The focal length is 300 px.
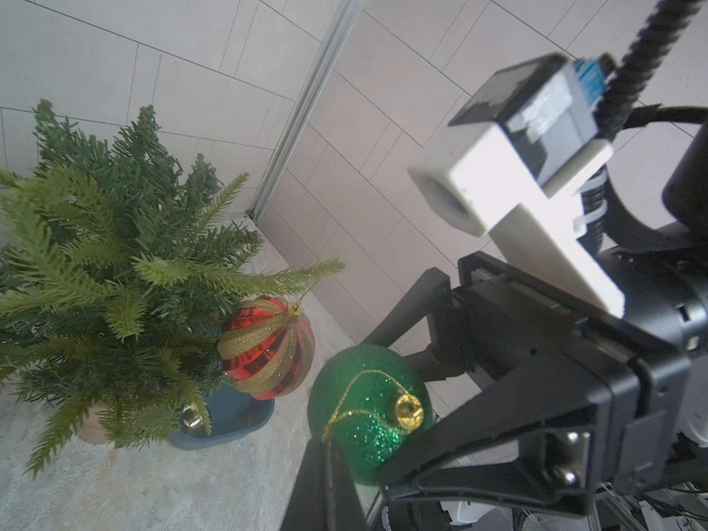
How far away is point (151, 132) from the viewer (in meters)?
0.206

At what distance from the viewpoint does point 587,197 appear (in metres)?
0.126

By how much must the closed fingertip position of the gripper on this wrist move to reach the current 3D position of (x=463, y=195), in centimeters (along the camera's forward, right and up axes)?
(0.9, 4.4, 7.5)

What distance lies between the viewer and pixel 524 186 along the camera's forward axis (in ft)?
0.348

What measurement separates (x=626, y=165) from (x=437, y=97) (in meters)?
0.344

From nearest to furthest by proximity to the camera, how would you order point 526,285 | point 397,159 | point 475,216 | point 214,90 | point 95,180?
1. point 475,216
2. point 526,285
3. point 95,180
4. point 214,90
5. point 397,159

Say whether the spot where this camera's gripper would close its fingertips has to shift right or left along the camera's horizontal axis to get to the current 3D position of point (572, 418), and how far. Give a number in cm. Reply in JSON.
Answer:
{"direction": "right", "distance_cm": 8.4}

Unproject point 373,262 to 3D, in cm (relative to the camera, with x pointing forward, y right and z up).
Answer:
(79.2, 4.7, 0.5)

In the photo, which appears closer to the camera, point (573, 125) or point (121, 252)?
point (573, 125)

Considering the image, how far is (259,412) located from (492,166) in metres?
0.496

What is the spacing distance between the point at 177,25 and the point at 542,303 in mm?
609

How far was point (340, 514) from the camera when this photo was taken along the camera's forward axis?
0.061m

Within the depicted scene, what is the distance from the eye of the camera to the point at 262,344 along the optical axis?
0.196 meters

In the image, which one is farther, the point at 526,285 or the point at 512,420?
the point at 526,285

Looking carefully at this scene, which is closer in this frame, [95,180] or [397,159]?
[95,180]

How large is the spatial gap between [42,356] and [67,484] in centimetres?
21.6

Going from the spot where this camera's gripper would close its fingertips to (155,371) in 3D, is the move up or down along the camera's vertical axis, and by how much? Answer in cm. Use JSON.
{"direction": "down", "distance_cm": 2.4}

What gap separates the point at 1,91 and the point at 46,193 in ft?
1.260

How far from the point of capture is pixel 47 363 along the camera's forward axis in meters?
0.211

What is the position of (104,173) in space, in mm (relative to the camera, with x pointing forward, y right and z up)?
(178, -161, 55)

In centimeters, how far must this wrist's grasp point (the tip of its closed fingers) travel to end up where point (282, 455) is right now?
46.9

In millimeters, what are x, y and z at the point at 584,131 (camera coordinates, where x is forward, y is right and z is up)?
(108, 76, 41)

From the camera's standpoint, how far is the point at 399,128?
69.5 cm

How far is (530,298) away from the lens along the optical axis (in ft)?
0.460

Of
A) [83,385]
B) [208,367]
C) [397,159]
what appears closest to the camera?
[83,385]

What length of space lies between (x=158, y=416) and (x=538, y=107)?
0.281m

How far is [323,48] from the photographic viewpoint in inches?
27.47
